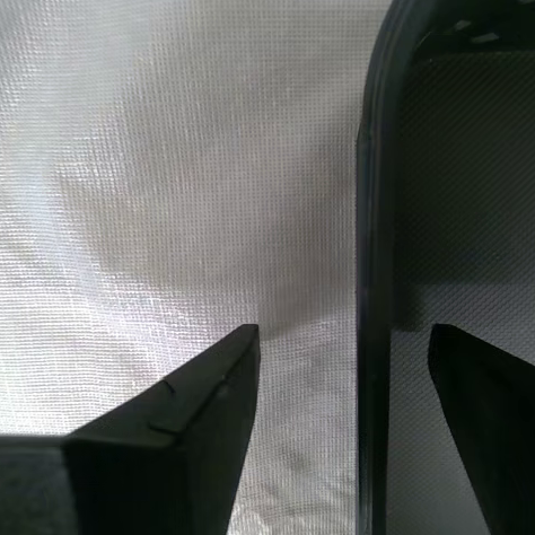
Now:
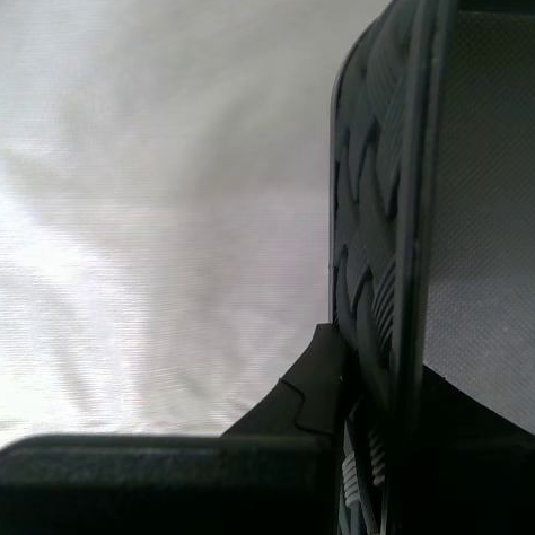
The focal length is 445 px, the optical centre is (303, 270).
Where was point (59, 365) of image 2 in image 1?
hidden
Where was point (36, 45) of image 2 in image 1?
[97, 41]
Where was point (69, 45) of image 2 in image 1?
[138, 38]
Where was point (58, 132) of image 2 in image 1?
[125, 153]
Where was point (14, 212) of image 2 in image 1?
[73, 256]
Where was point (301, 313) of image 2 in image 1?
hidden
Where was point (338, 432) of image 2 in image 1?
on the gripper
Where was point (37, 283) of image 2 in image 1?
[103, 342]
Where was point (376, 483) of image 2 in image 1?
on the gripper
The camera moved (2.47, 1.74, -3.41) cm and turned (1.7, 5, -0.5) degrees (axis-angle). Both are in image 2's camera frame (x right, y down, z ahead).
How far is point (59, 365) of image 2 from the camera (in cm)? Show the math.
In image 1: hidden, so can't triangulate
Depth by eye ~ 15.2 cm
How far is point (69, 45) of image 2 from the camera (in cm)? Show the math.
In image 1: (138, 38)
Lens distortion: small
With the camera's turn undone = (138, 38) rotated by (-1.7, -5, 0.5) degrees = (97, 45)
Parallax in x = 97 - 69 = 28 px
Pixels from centre = 97 - 303 = -206 px
Depth = (focal length * move right - pixels from centre * move ahead) / parallax = (445 * 2.47 - (-206) * (-3.41)) / 28 = (1099.15 - 702.46) / 28 = 396.69 / 28 = 14.2 cm
